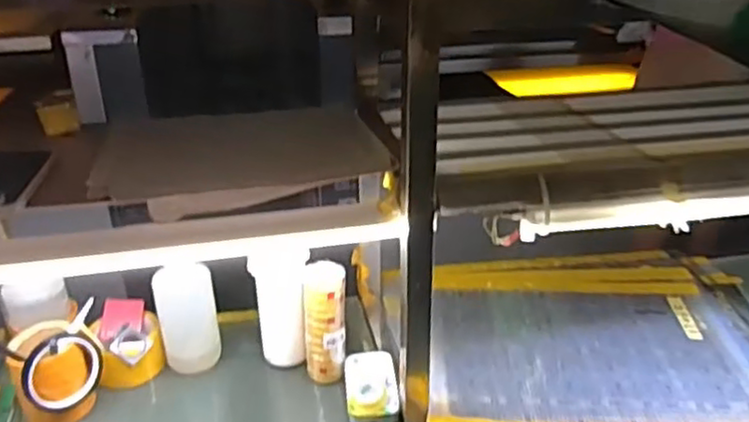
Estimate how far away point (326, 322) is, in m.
0.849
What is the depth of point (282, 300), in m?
0.858
